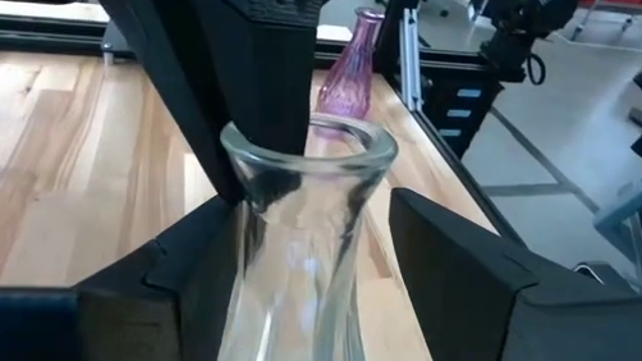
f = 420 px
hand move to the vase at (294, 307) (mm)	7 left, 19 down, 16 back
